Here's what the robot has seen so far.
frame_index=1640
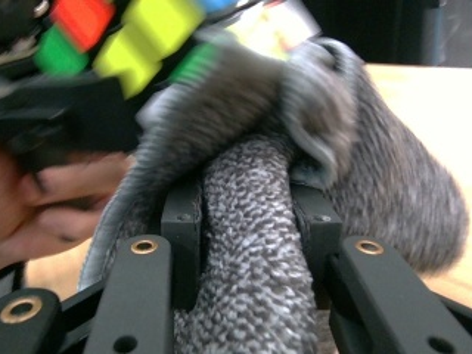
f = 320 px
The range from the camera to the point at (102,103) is 9 centimeters.
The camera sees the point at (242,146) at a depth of 9 centimeters.
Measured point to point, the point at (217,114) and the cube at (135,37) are 3 centimeters apart.
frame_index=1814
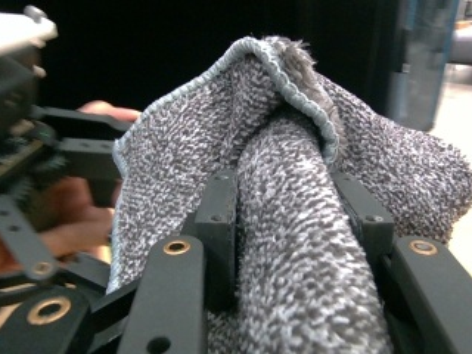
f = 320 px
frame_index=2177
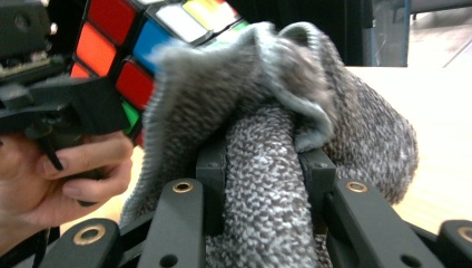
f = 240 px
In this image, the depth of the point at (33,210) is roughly 18 centimeters.
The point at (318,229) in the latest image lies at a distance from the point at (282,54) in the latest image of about 6 centimeters.
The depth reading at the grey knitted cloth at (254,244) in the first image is 7 centimeters.
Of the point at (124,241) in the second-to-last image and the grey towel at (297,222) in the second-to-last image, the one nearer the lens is the grey towel at (297,222) in the second-to-last image.
